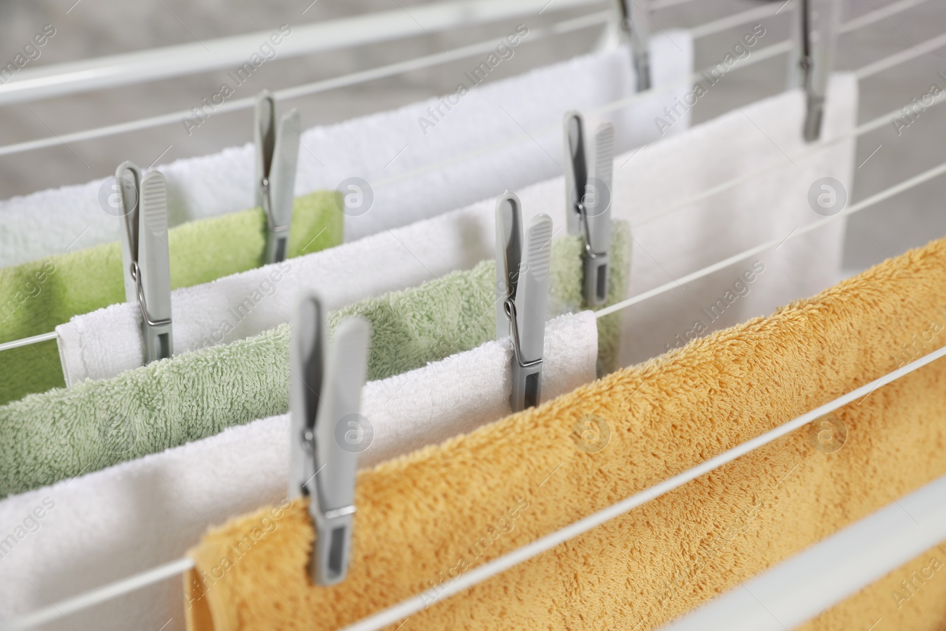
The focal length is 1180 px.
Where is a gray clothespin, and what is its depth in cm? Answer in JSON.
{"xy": [326, 429], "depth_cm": 30.2}
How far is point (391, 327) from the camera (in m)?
0.394
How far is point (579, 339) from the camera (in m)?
0.389
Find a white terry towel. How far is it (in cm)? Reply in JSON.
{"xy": [629, 200], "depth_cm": 50.0}
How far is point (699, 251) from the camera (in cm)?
54.0
